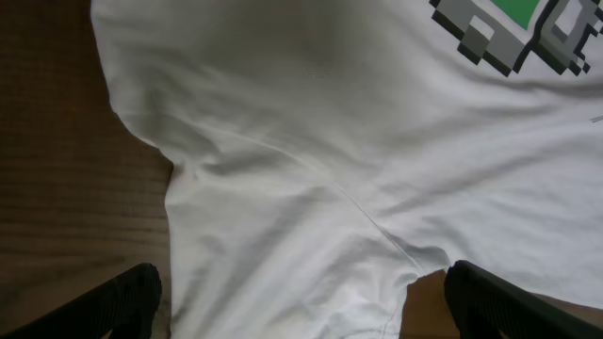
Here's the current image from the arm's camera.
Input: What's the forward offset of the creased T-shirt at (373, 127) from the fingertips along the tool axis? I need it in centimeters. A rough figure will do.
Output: ~11 cm
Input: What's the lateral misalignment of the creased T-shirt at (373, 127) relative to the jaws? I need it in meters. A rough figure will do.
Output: Right: 0.04 m
